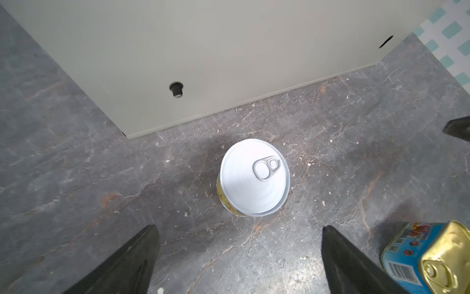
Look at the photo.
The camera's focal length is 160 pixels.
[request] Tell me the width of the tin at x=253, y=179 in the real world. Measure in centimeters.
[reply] About 7cm
